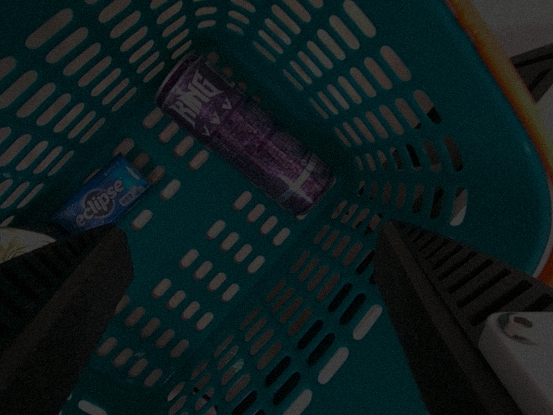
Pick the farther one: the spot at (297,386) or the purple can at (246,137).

purple can at (246,137)

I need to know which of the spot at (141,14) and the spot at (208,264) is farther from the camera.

spot at (208,264)

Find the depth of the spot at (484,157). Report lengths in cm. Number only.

20

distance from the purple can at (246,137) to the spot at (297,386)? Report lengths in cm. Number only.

18

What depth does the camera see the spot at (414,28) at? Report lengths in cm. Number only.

18

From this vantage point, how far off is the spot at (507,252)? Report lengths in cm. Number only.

18

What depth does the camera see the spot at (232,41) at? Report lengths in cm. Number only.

29

